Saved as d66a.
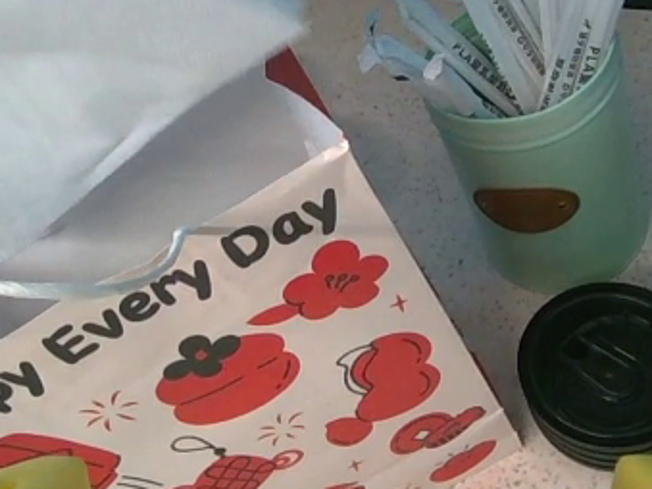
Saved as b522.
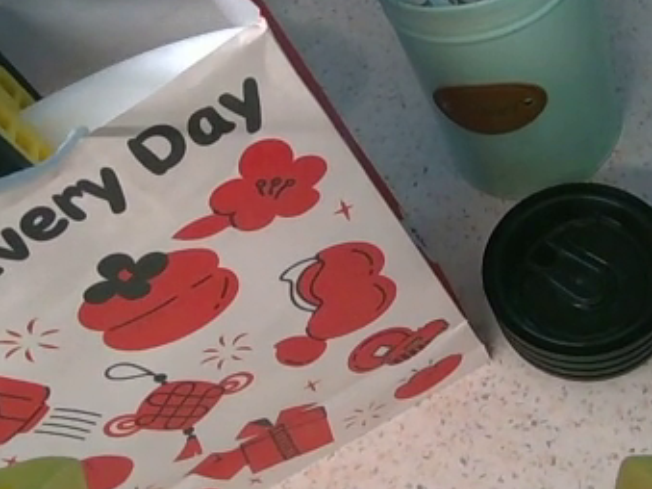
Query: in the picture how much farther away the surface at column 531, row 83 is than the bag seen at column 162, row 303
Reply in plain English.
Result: Something like 8.9 cm.
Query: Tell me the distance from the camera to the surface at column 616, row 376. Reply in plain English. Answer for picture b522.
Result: Approximately 36.6 cm.
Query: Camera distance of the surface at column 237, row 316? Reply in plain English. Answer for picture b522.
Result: The camera is 29.6 cm from the surface at column 237, row 316.
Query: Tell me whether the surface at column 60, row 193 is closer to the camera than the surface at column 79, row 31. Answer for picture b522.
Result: Yes.
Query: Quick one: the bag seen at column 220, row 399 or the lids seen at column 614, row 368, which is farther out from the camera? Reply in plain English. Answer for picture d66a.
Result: It's the lids.
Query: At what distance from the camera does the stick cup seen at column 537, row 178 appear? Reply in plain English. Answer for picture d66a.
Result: About 39.3 cm from the camera.
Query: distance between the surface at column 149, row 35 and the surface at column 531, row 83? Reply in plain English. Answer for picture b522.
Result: I'd say 18.5 cm.
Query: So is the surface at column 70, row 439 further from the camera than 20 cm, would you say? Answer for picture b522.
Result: Yes.
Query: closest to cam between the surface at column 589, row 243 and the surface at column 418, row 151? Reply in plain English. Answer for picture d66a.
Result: The nearer one is the surface at column 589, row 243.
